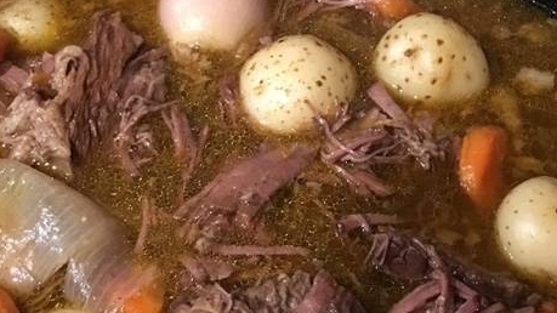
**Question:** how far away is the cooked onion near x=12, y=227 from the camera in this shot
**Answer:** 497 mm

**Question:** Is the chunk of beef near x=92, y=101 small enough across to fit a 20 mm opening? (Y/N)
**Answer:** N

